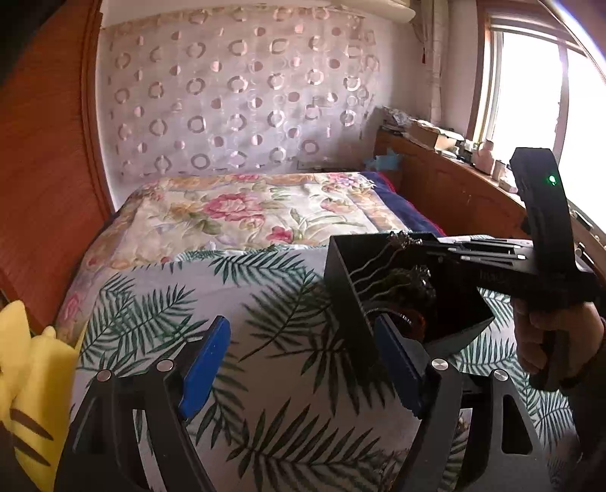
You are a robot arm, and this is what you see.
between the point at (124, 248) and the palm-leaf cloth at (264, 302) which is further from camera My answer is the point at (124, 248).
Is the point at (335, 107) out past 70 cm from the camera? yes
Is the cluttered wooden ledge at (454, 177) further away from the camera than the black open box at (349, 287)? yes
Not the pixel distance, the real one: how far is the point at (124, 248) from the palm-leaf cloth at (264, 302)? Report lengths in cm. Approximately 68.6 cm.
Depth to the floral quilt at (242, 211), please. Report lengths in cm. Depth: 91.9 cm.
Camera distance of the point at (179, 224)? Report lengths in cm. The depth is 81.4 cm.
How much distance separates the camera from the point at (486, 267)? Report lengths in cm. 11.2 cm, roughly.
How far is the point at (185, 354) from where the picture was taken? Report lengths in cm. Somewhere near 7.9 cm.
